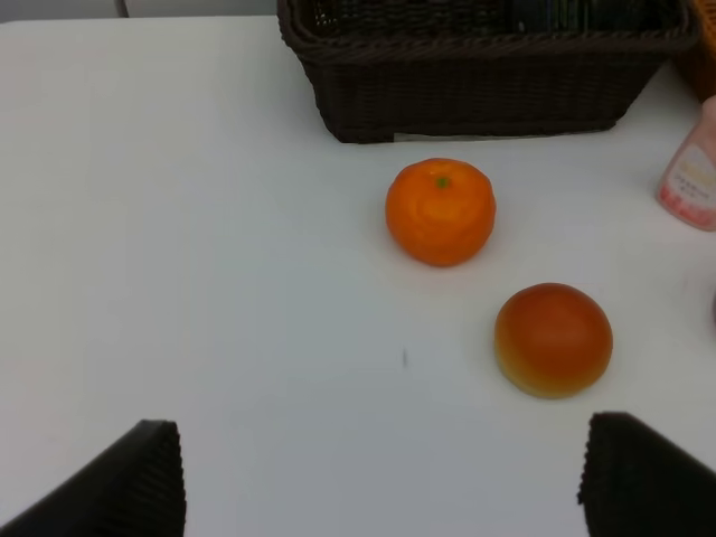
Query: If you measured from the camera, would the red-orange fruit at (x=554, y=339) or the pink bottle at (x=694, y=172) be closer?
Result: That would be the red-orange fruit.
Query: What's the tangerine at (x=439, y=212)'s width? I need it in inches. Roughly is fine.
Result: Maybe 3 in.
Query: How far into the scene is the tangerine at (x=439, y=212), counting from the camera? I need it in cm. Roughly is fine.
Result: Depth: 41 cm.
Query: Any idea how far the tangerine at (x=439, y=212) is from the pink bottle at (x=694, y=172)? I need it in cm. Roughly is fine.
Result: Roughly 16 cm in a straight line.
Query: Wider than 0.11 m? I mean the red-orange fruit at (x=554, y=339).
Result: No
